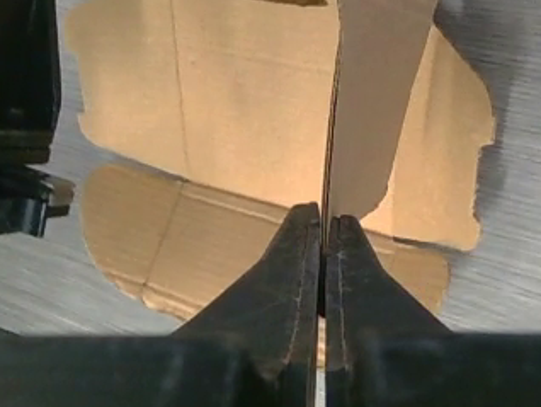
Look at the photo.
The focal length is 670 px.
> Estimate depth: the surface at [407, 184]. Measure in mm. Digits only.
249
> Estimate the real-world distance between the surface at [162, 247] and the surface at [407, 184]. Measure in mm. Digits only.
119
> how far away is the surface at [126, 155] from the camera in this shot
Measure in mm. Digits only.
326
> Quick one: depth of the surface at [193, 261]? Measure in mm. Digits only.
299
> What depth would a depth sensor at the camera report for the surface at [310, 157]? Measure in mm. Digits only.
265
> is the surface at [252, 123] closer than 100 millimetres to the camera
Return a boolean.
False
